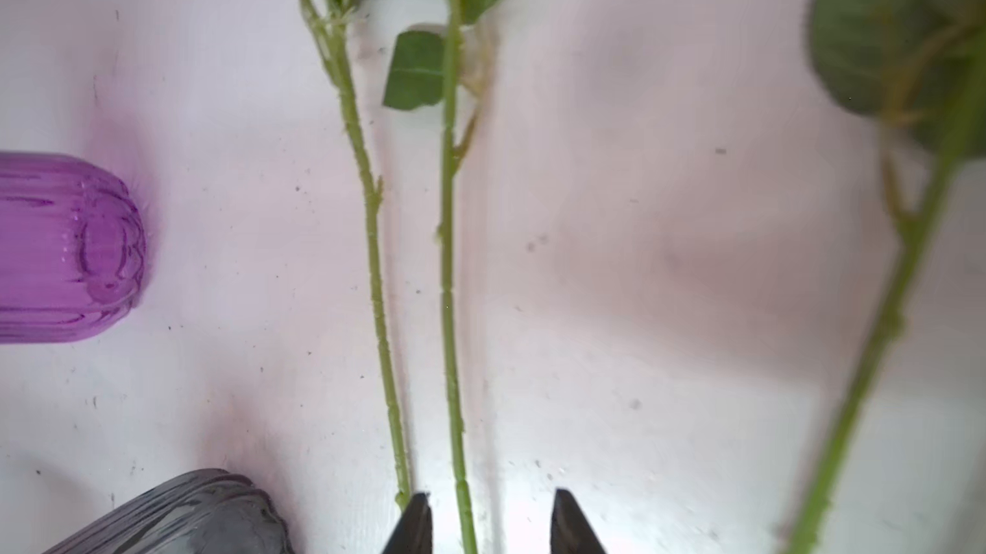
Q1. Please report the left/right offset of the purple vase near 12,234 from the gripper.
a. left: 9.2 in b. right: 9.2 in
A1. a

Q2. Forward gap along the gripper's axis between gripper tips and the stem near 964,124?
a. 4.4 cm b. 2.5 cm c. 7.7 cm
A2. a

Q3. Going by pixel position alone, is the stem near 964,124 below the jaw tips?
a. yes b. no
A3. b

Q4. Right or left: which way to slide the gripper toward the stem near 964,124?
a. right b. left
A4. a

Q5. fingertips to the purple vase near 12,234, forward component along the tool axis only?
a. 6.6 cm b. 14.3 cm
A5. b

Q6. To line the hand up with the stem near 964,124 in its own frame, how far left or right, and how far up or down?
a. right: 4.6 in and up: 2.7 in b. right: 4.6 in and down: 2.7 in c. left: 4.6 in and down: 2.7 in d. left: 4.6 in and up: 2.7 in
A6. a

